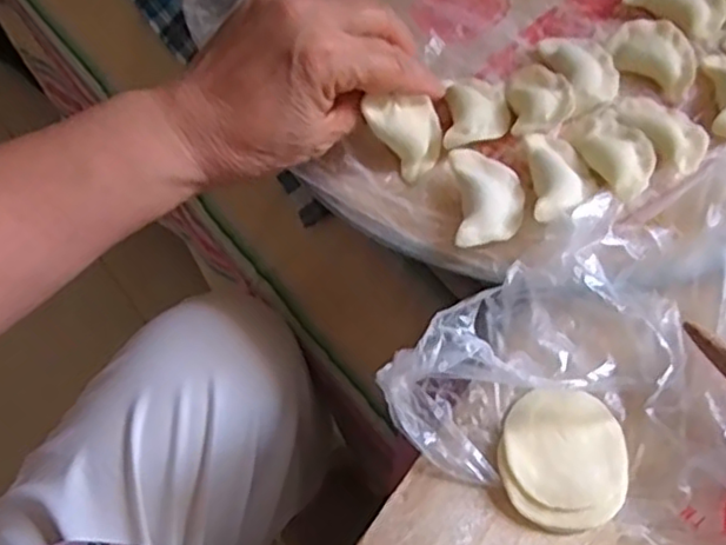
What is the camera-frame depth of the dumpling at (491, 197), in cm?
36.5
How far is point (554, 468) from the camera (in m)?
0.321
